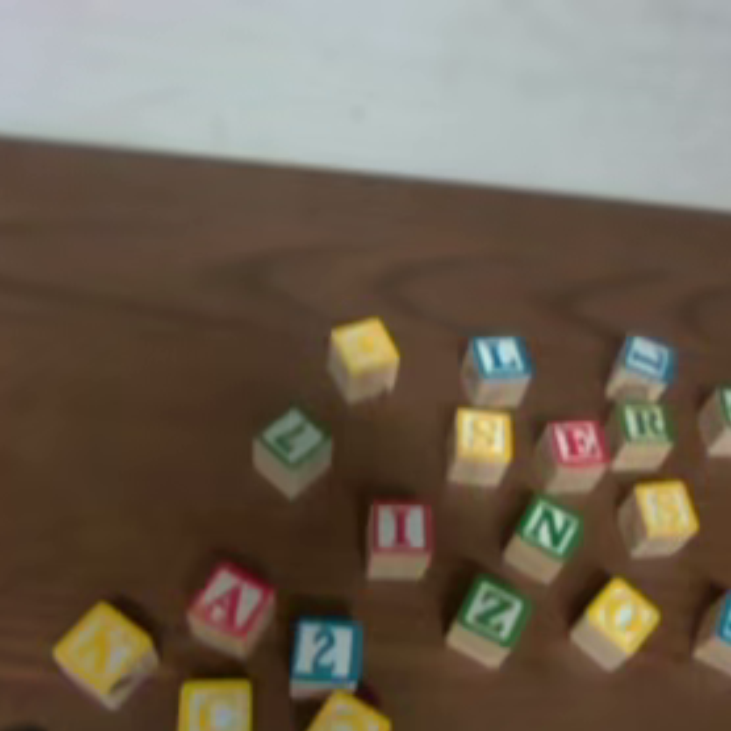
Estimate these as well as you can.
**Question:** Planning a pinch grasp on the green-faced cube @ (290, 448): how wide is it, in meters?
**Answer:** About 0.037 meters

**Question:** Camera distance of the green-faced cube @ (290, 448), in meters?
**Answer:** About 0.436 meters

